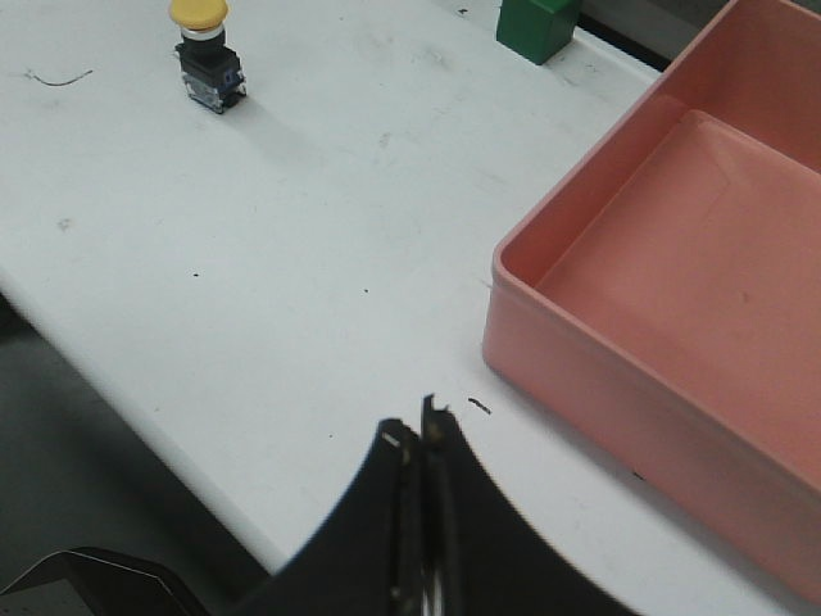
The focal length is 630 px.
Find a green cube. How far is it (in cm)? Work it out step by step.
Pixel: (534, 26)
Opposite edges: (497, 32), (572, 32)
Apparent span = 572 − 497 = 75 px
True span ≈ 6.2 cm
Depth = focal length × true span / apparent span = 630 × 6.2 / 75 = 52.1 cm
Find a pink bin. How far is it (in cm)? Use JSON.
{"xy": [654, 313], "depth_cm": 40.2}
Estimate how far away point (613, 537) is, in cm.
33.2
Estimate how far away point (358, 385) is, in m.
0.37
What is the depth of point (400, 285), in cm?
40.7
